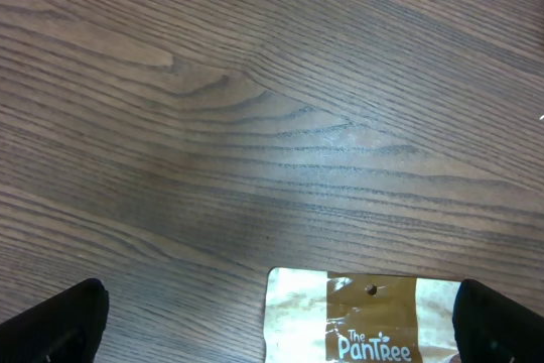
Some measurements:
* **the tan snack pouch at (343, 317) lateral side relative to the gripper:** right
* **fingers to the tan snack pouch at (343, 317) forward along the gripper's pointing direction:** 11.1 cm
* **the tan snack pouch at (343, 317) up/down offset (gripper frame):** 13.3 cm down
